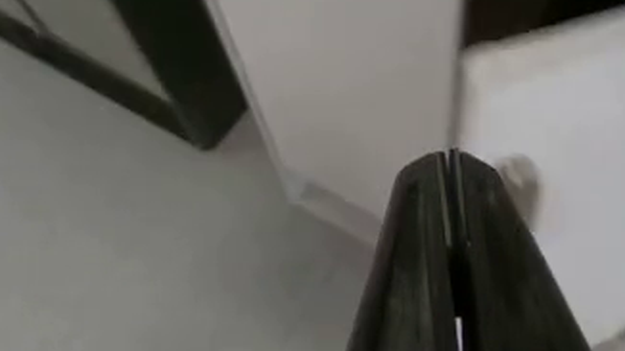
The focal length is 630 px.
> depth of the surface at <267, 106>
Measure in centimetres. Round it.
About 82 centimetres.
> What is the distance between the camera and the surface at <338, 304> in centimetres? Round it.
It's 95 centimetres away.
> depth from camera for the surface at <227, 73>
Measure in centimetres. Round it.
That's 104 centimetres.
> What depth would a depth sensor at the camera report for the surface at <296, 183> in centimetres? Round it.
I'd estimate 101 centimetres.
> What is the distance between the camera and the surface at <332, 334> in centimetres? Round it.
94 centimetres, roughly.
